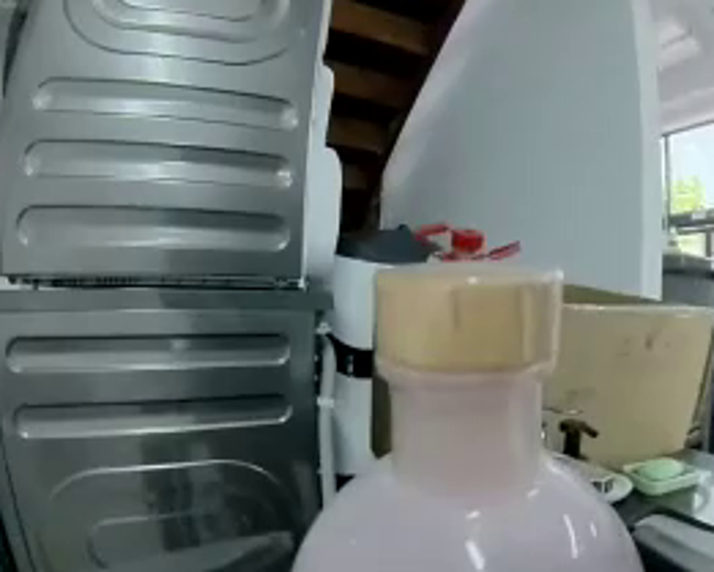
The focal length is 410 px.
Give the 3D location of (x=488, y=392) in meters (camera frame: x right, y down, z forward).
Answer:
(0.025, 0.021, 0.075)

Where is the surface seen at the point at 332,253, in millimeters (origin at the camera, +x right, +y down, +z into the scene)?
(-44, -57, 737)

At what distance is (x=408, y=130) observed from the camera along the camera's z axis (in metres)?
2.327

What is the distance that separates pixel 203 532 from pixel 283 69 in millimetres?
741

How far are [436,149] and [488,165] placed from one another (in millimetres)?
497

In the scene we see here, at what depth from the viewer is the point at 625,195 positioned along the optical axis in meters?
0.930

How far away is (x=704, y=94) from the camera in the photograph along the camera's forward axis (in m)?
3.999

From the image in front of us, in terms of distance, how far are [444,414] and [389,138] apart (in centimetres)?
218.7

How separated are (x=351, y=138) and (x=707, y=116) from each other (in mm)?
5121

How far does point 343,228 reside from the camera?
267.4cm

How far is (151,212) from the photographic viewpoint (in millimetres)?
596

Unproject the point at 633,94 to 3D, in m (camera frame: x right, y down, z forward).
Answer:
(0.707, -0.544, 0.907)

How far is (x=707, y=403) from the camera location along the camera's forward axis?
1145mm

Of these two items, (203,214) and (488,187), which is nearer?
(203,214)

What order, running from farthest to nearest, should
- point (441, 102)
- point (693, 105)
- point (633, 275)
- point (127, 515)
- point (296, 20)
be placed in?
point (693, 105) > point (441, 102) > point (633, 275) > point (296, 20) > point (127, 515)

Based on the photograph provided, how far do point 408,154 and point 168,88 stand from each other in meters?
1.852

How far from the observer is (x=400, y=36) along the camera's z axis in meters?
1.666

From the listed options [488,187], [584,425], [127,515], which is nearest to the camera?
[584,425]

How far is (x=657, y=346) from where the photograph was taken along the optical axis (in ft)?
1.817

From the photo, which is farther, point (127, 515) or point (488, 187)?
point (488, 187)

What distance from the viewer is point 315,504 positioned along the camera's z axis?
2.167 feet

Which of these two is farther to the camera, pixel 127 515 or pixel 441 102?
pixel 441 102

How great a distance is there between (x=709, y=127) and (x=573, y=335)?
20.991ft
